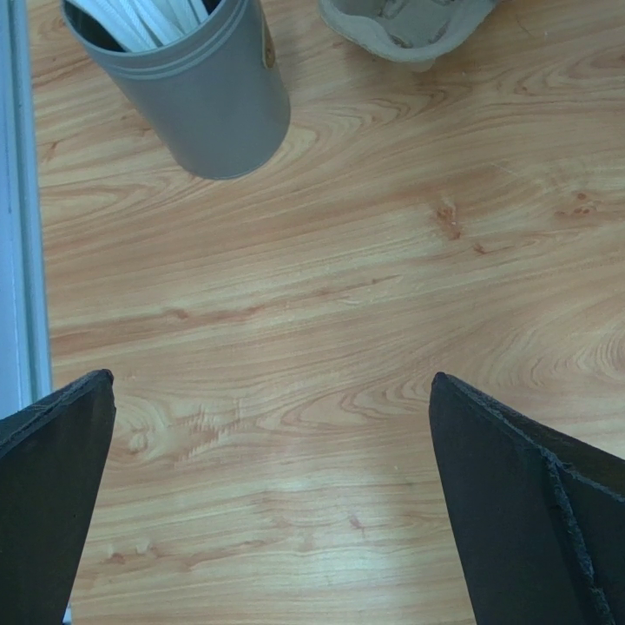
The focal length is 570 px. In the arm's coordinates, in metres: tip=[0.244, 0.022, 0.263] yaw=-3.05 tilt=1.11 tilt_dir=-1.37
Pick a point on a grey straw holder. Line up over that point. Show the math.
Grey straw holder: at (201, 85)
Going straight down, the gripper lands at: (352, 426)
Offset right in the image: about -0.075 m
Offset up in the image: about 0.195 m
Image right, in the arm's axes = (cos(yaw), sin(yaw)) = (cos(-3.05), sin(-3.05)) = (-0.996, -0.091)
Image up, in the arm's axes = (-sin(yaw), cos(yaw)) = (0.091, -0.996)
Move = offset right * image right + offset up * image up = -0.075 * (-0.996, -0.091) + 0.195 * (0.091, -0.996) = (0.092, -0.187) m
New position = tip + move = (0.244, 0.022) + (0.092, -0.187) = (0.336, -0.165) m
Length of the move = sqrt(0.092^2 + (-0.187)^2) = 0.208 m
Lined up before moving (within 0.02 m)? 0.208 >= 0.02, so no
